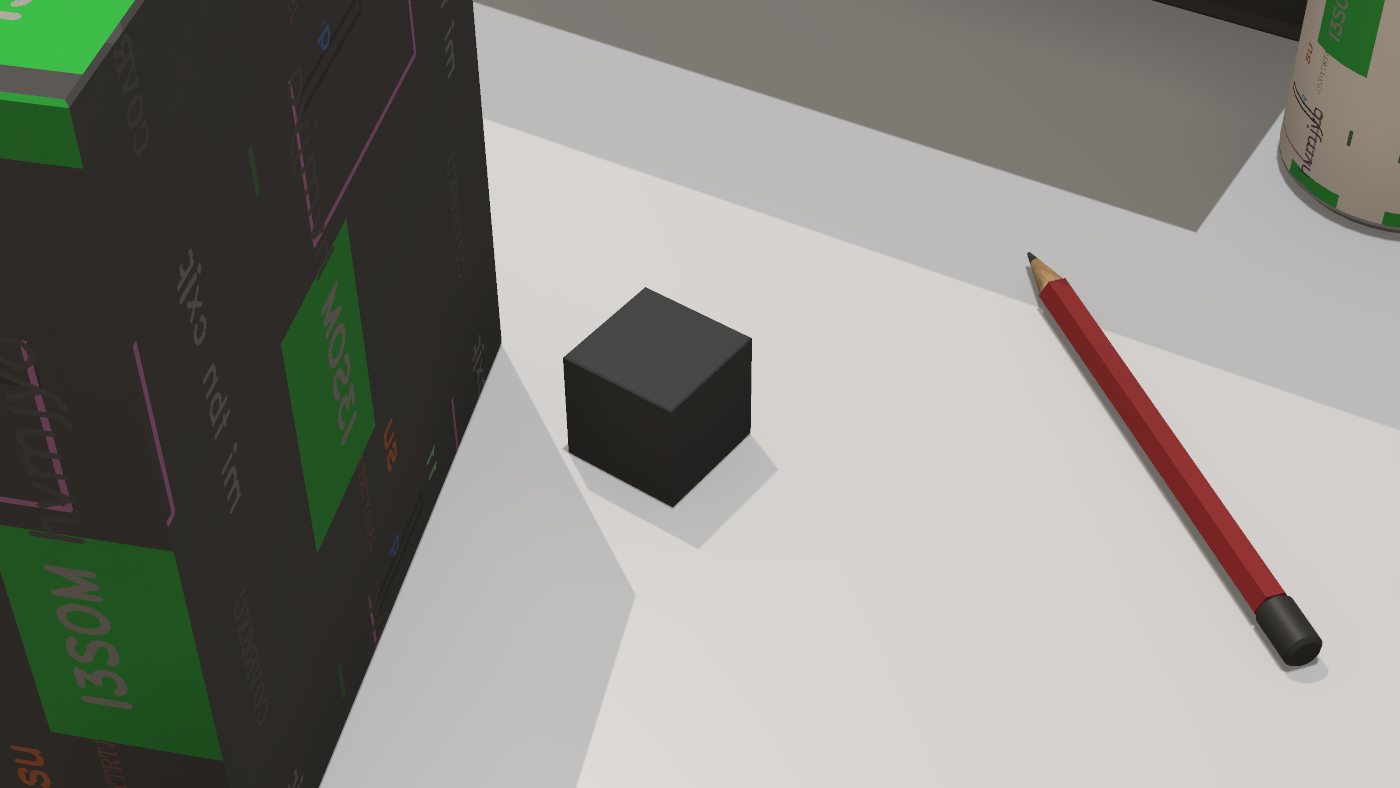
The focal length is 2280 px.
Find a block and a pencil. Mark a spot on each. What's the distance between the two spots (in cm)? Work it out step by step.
Block: at (658, 395), depth ≈ 51.7 cm
Pencil: at (1180, 473), depth ≈ 53.0 cm
Difference in the image plane ≈ 12.3 cm
Depth difference = 53.0 − 51.7 = 1.3 cm
Distance = √(difference in the image plane² + depth difference²) = √(12.3² + 1.3²) = 12.4 cm
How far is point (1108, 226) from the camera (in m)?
0.611
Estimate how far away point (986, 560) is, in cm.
52.2
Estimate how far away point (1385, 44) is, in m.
0.571
